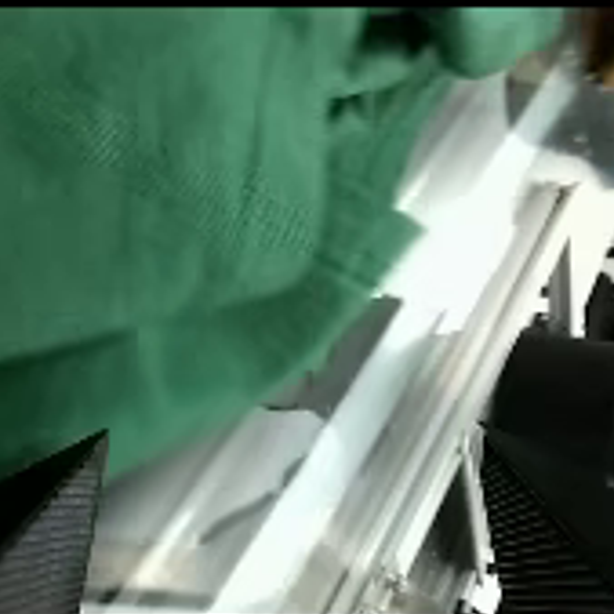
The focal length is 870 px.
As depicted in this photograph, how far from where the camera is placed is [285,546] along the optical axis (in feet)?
1.16

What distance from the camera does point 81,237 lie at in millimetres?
234

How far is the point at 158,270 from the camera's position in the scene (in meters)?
0.26

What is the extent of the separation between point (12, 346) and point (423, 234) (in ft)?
0.84

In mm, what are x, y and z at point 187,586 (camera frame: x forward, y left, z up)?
(303, 42, -98)

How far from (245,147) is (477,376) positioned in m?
0.26

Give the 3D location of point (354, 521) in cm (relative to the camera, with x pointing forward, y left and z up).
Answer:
(40.9, -2.2, -10.1)

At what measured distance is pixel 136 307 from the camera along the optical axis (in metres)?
0.26

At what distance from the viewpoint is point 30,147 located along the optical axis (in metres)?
0.21

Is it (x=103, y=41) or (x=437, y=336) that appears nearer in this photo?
(x=103, y=41)

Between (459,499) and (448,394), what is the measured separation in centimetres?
6.8

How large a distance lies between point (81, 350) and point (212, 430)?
0.07 metres

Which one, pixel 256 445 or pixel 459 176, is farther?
pixel 459 176

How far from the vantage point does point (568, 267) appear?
66.6 centimetres

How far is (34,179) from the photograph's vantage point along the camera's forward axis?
0.22 meters

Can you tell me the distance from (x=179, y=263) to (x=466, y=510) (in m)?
0.32

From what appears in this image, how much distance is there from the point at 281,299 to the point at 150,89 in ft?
0.36

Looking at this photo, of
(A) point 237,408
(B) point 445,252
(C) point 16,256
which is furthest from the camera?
(B) point 445,252

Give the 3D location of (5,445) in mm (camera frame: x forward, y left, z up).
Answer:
(224, 78, -36)

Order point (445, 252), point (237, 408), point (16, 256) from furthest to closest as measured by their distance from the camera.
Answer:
point (445, 252), point (237, 408), point (16, 256)

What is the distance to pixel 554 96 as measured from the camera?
0.58m

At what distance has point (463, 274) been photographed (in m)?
0.49

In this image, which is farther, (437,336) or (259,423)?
(437,336)
